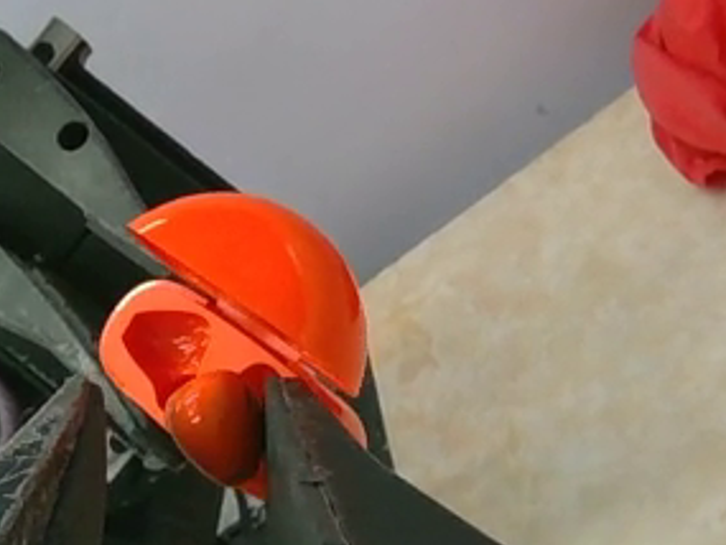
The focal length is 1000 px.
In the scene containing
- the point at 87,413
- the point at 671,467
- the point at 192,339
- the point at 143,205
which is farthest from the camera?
the point at 671,467

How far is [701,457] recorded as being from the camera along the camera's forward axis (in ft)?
1.419

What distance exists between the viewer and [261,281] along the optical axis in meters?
0.147

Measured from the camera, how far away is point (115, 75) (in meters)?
0.644

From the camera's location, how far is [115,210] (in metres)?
0.203

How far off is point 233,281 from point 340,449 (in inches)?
1.71

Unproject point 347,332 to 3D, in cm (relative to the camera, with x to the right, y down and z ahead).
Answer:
(-0.3, 0.9, 15.0)

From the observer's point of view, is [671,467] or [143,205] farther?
[671,467]

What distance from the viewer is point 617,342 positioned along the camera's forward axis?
50.8cm

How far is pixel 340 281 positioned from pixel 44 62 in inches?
5.20

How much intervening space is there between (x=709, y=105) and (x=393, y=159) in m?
0.235

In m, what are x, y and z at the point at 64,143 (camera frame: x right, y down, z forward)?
(-0.068, -0.029, 0.221)

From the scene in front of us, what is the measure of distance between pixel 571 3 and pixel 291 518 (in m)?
0.607

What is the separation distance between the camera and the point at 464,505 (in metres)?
0.498

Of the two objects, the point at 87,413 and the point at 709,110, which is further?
the point at 709,110

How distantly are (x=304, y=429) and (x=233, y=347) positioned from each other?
3.4 centimetres

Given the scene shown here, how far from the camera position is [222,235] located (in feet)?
0.492

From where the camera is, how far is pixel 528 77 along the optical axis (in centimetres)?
68.1

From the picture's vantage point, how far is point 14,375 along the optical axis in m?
0.347

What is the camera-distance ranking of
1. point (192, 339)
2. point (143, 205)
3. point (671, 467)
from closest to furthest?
point (192, 339)
point (143, 205)
point (671, 467)

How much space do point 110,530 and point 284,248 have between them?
11.34 inches

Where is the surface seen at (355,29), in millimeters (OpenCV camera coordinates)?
(-6, -157, 650)
